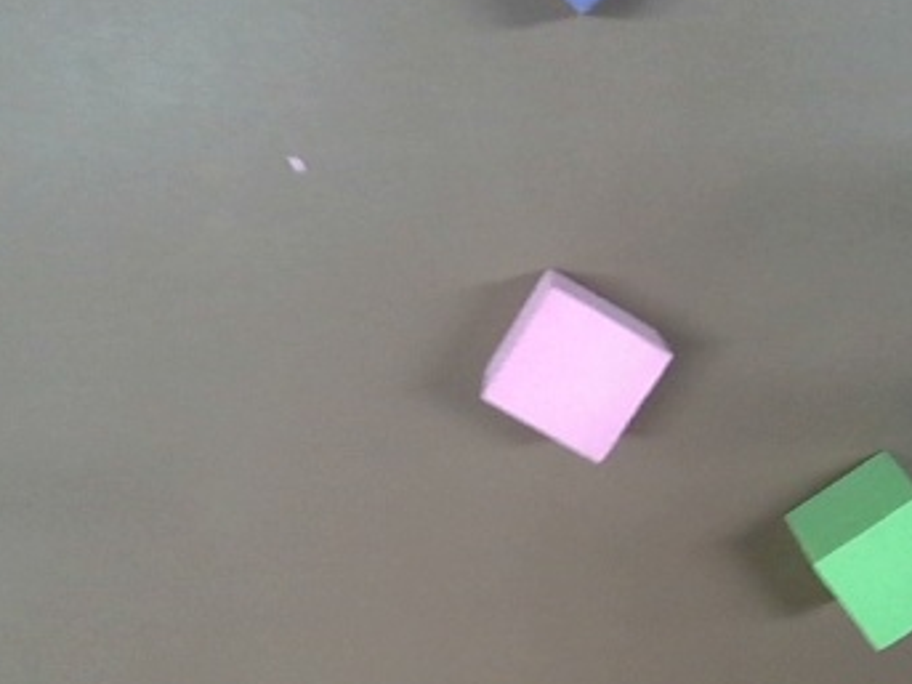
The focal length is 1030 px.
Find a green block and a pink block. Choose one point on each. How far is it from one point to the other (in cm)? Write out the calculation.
Green block: pixel (873, 536), depth ≈ 48.8 cm
Pink block: pixel (578, 363), depth ≈ 46.0 cm
Gap across the image ≈ 16.3 cm
Depth gap = 48.8 - 46.0 = 2.8 cm
Straight-line distance = √(gap across the image² + depth gap²) = √(16.3² + 2.8²) = 16.5 cm
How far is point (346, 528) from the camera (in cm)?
55.5
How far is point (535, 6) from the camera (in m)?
0.465
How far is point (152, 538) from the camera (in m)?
0.559
